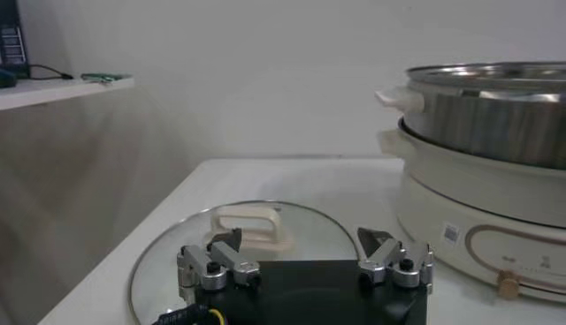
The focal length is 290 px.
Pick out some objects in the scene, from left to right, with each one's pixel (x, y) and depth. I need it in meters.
1. white shelf: [26, 93]; 0.381 m
2. glass pot lid: [176, 227]; 0.453 m
3. white electric cooker: [498, 223]; 0.280 m
4. stainless steel steamer pot: [511, 112]; 0.245 m

